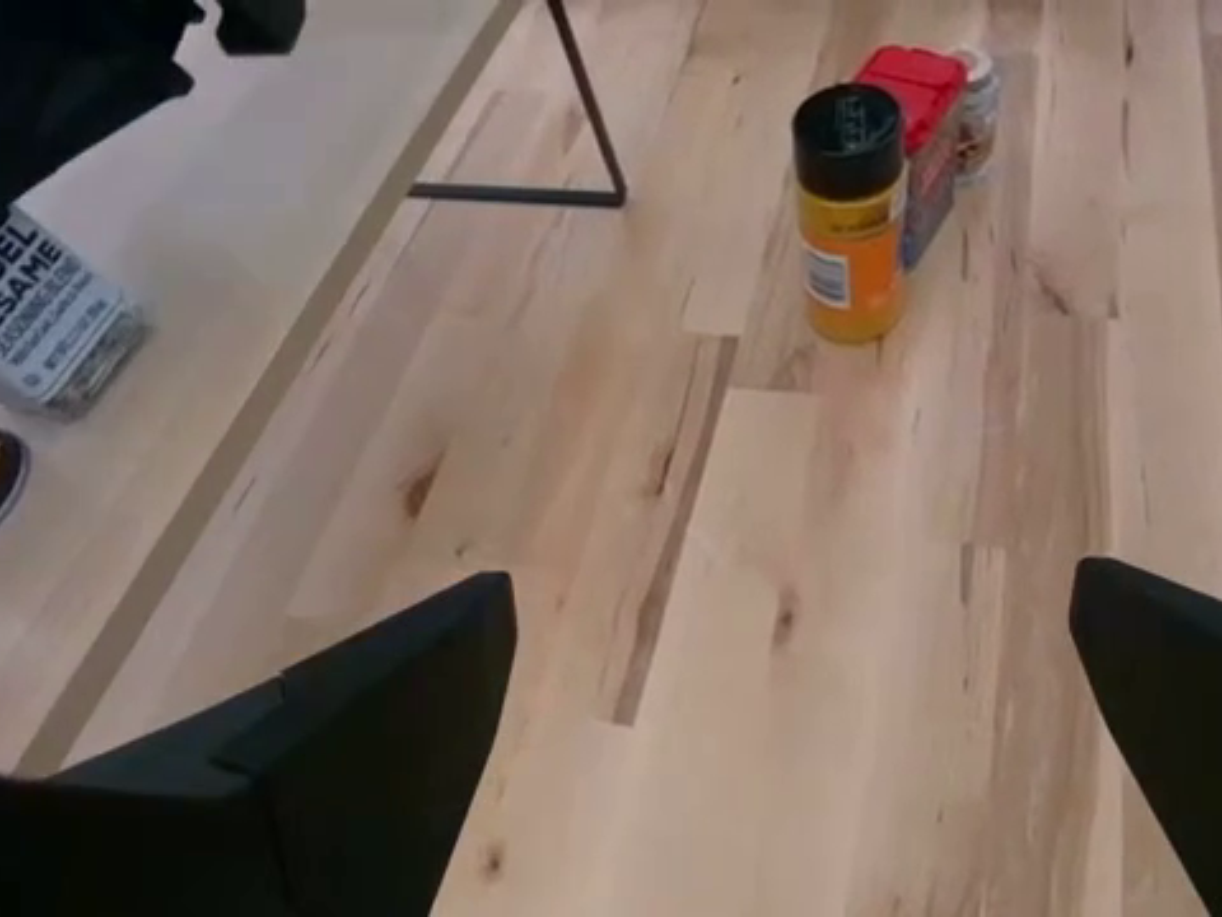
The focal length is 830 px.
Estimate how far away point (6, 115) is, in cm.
20.6
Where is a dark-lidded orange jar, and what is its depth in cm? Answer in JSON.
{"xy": [846, 123], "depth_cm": 32.0}
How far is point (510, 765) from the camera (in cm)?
32.5
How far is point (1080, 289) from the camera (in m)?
0.401
